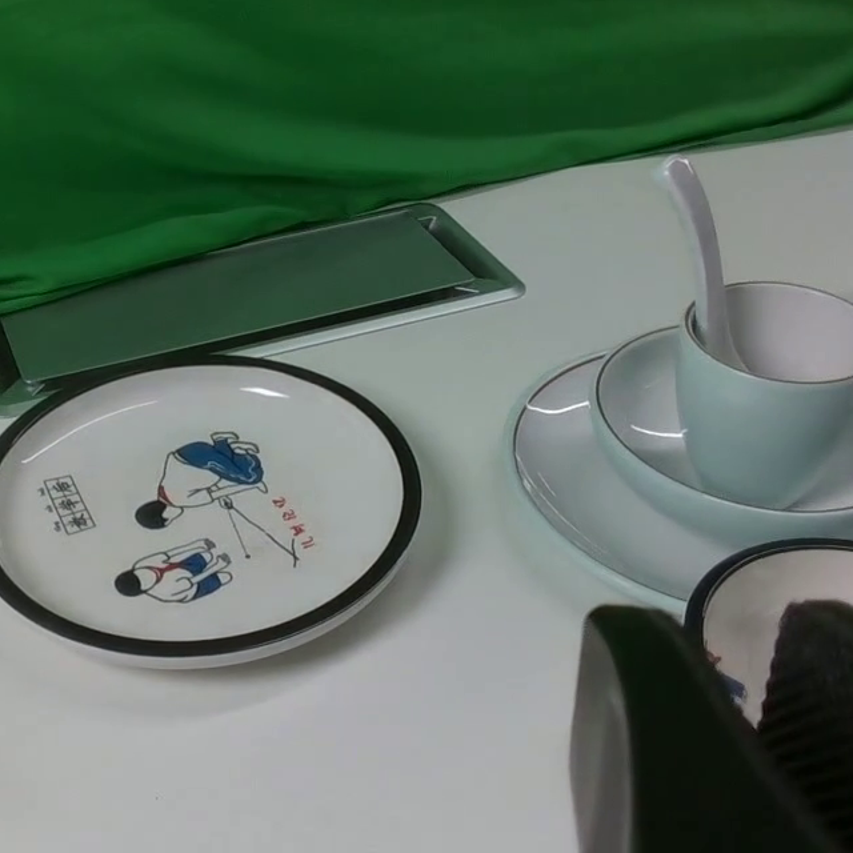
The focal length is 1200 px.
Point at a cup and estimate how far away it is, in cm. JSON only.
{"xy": [763, 417], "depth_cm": 45.0}
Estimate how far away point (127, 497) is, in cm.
52.3
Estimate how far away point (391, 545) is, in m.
0.472
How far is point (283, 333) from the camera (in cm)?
63.1
